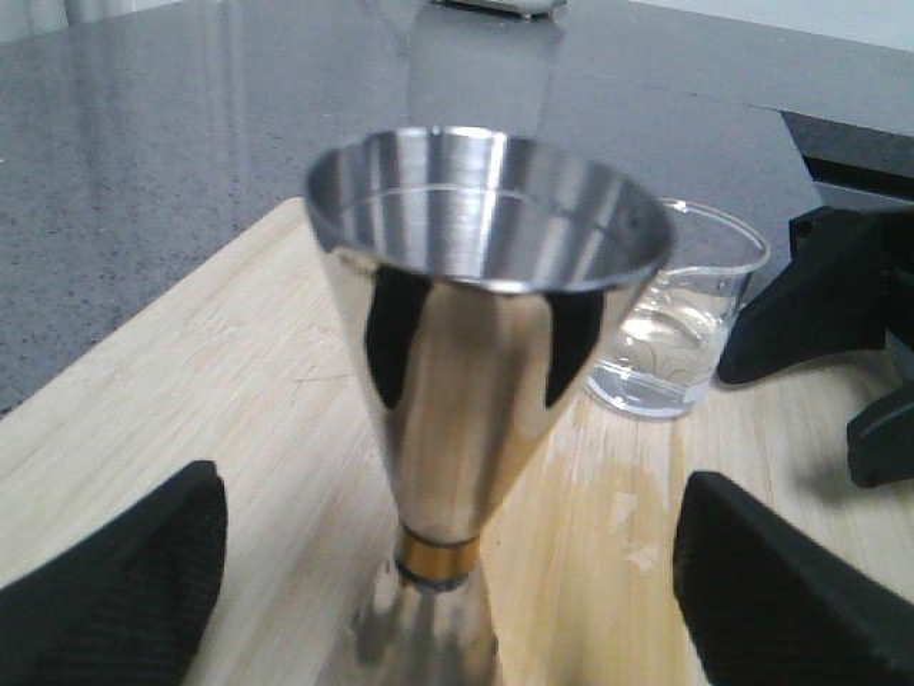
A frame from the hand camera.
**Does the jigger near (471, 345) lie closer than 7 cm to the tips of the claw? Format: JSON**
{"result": true}

